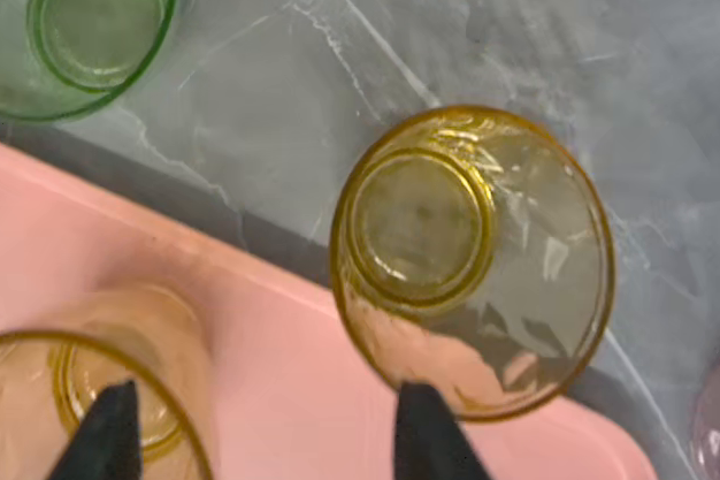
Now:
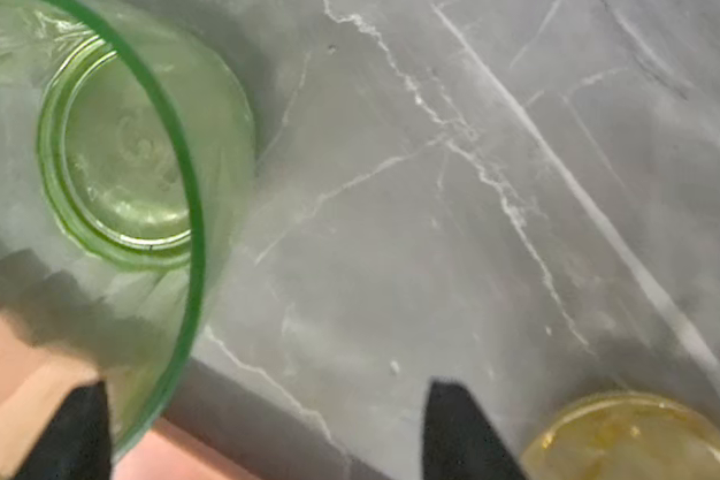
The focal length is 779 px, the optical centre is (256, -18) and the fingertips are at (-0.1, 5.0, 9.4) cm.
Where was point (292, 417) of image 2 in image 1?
[202, 191]
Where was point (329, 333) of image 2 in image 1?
[225, 132]
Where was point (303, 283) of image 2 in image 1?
[207, 102]
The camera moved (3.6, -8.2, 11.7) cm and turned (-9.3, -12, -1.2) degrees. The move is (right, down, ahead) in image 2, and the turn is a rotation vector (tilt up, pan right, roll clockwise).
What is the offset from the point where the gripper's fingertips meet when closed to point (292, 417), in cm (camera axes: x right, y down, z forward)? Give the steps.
In image 1: (202, 191)
Lens distortion: small
Corrected for the turn = (202, 191) rotated by (9.3, 12, 1.2) degrees = (363, 61)
Disparity in y = 61 − 417 = -356 px
Pixels from centre = 61 − (-18) = 79 px
Depth = (focal length × move down − pixels from centre × move ahead) / disparity = (779 × (-8.2) − 79 × 11.7) / (-356) = (-6387.8 − 924.3) / (-356) = -7312.1 / (-356) = 20.5 cm
Right of the camera ≈ 0.9 cm
Down from the camera ≈ 10.8 cm
Offset = (right, down, depth) − fingertips = (0.9, 10.8, 20.5) − (-0.1, 5.0, 9.4) = (1.0, 5.8, 11.1) cm
Between the fingers? no
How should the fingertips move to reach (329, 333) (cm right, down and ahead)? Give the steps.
In image 1: (225, 132)
Lens distortion: small
Corrected for the turn = (225, 132) rotated by (9.3, 12, 1.2) degrees = (387, 5)
Disparity in y = 5 − 333 = -328 px
Pixels from centre = 5 − (-18) = 23 px
Depth = (focal length × move down − pixels from centre × move ahead) / disparity = (779 × (-8.2) − 23 × 11.7) / (-328) = (-6387.8 − 269.1) / (-328) = -6656.9 / (-328) = 20.3 cm
Right of the camera ≈ 1.9 cm
Down from the camera ≈ 8.6 cm
Offset = (right, down, depth) − fingertips = (1.9, 8.6, 20.3) − (-0.1, 5.0, 9.4) = (2.0, 3.6, 10.9) cm
Between the fingers? no
